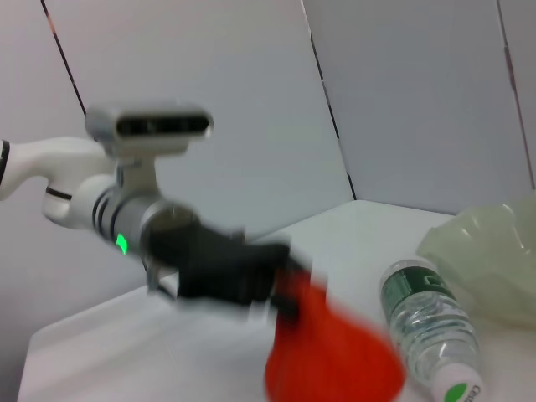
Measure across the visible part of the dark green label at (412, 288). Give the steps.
Real size ≈ 5.6 cm
Opposite edges: (381, 300), (441, 279)
Size in pixels = √((441 - 381)² + (300 - 279)²) = 64 px
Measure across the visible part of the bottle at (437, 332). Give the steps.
Real size ≈ 5.3 cm
Opposite edges: (401, 352), (467, 317)
Size in pixels = √((467 - 401)² + (352 - 317)²) = 75 px
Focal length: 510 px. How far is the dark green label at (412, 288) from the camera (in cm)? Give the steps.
Depth = focal length · real size / size in pixels = 510 · 5.6 / 64 = 44.6 cm
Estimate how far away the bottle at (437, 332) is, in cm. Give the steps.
Depth = focal length · real size / size in pixels = 510 · 5.3 / 75 = 36.0 cm
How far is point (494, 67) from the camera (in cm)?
56.7
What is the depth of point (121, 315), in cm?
72.1
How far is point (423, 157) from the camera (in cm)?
73.4
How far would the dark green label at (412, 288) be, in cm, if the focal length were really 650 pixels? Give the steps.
Depth = focal length · real size / size in pixels = 650 · 5.6 / 64 = 56.9 cm
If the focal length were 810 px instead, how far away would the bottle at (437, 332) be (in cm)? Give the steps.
Depth = focal length · real size / size in pixels = 810 · 5.3 / 75 = 57.2 cm
